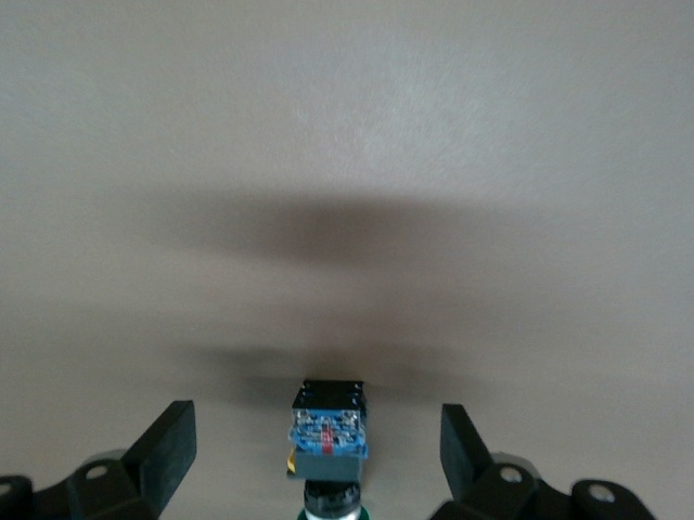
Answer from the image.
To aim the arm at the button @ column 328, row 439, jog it 0 centimetres right and 3 centimetres down.
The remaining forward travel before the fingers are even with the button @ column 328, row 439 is 3 centimetres.
